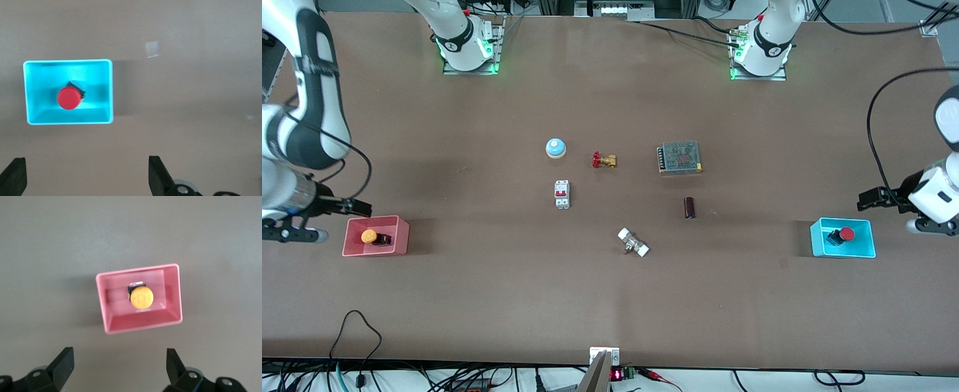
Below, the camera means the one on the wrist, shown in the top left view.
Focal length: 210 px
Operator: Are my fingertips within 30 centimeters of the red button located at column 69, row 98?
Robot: yes
